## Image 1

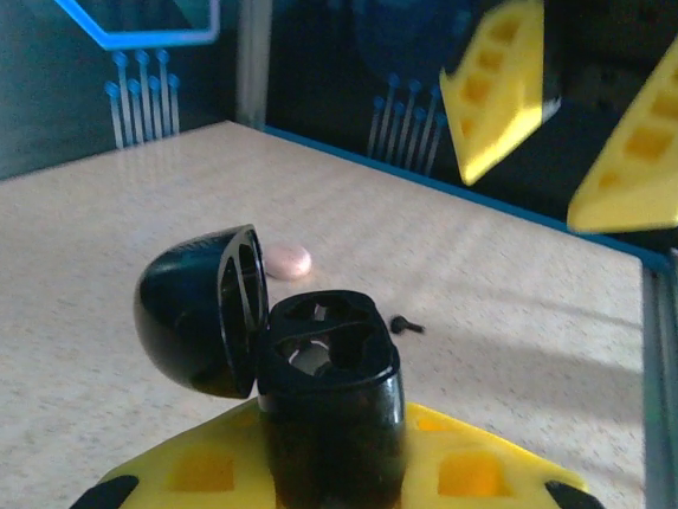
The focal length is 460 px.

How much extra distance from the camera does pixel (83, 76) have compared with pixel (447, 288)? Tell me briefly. Around 0.114 m, I think.
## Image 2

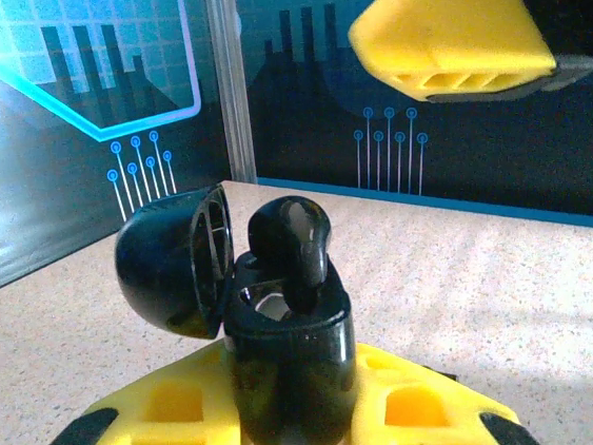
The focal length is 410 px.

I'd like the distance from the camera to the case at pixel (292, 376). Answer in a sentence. It's 0.056 m away.
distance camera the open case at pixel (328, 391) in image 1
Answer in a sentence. Its depth is about 0.057 m.
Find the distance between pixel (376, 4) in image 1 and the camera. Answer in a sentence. That's 0.707 m.
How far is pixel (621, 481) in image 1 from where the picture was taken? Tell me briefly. Approximately 0.308 m.
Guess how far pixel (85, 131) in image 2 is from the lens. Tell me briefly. 0.575 m.
